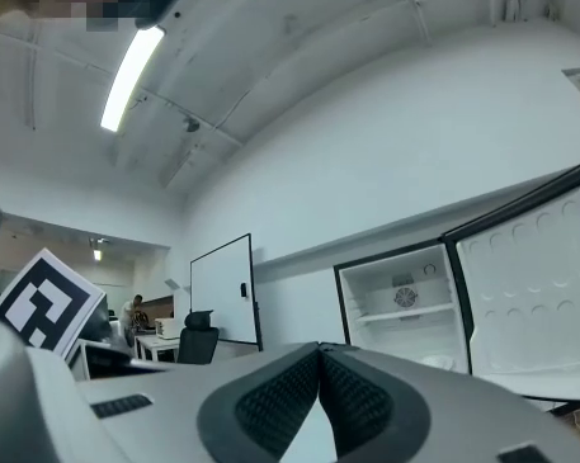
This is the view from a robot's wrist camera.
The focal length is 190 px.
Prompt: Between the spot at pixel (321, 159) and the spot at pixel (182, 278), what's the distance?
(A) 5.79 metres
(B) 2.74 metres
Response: B

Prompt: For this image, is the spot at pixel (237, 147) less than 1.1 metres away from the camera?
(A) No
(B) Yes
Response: A

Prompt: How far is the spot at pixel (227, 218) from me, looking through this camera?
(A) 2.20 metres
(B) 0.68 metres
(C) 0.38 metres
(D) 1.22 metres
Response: A

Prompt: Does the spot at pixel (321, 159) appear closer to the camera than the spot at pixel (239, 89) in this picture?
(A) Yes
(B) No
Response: A

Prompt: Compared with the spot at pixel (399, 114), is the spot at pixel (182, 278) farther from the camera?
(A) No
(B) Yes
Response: B

